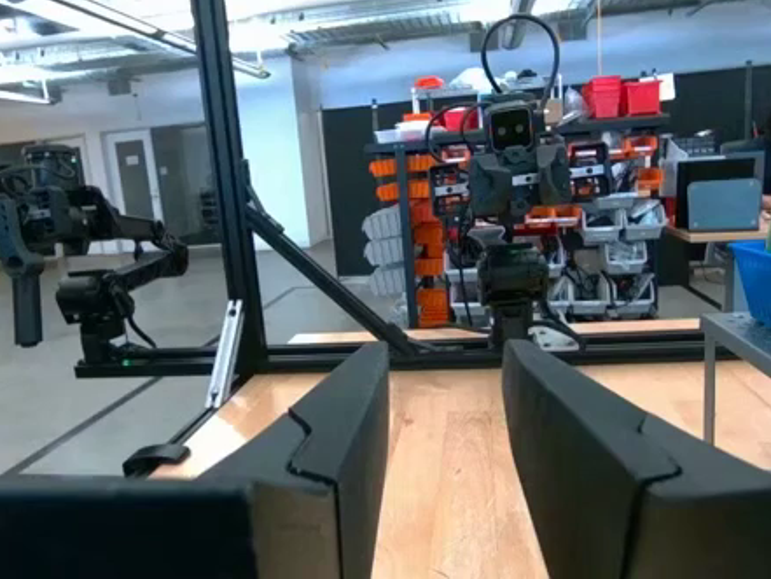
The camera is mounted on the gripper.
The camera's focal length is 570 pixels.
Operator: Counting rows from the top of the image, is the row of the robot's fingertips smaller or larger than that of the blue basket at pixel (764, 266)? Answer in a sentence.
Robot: The row number is larger for the robot's fingertips.
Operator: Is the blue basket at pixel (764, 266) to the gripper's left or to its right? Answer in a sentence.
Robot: To reach the blue basket, the hand has to go right.
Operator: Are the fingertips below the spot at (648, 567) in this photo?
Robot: No.
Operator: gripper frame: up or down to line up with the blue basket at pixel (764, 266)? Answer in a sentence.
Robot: For pointing at the blue basket at pixel (764, 266), the required vertical shift in the gripper's frame is down.
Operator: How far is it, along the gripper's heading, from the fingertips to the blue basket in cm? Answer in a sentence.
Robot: The blue basket lies ahead of the gripper tips, along the gripper axis, by 25.8 centimeters.
